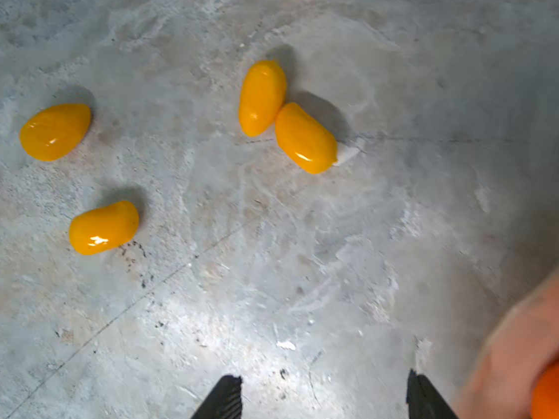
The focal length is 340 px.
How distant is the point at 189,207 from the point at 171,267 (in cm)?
3.7

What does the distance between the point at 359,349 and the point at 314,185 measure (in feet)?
0.313

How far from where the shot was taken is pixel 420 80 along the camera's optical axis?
0.588 feet

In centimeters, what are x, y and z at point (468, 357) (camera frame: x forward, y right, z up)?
(18.8, 11.1, -8.0)

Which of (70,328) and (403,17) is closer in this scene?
(403,17)

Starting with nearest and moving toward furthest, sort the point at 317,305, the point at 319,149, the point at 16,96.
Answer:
the point at 319,149 < the point at 317,305 < the point at 16,96

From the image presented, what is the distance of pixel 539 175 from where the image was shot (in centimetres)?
17.2

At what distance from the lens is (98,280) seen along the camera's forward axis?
22.6 centimetres

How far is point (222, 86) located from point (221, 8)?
0.041m

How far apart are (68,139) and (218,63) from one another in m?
0.094

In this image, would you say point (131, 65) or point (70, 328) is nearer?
point (131, 65)

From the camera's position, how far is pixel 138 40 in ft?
0.679

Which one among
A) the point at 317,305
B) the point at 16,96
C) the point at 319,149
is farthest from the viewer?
the point at 16,96

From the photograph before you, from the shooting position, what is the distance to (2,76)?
0.739 feet

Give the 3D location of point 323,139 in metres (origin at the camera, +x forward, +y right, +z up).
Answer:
(0.174, 0.024, 0.035)

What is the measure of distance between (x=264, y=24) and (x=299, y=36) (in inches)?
0.85

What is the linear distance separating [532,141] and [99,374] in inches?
11.50

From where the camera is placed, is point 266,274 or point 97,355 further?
point 97,355

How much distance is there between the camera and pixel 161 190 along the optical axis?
0.213 m

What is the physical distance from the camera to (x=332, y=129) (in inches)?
7.50

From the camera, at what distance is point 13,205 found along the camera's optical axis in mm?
232

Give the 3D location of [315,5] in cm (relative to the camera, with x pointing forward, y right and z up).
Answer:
(18.6, 2.1, 10.7)

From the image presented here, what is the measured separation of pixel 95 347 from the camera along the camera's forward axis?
9.07 inches
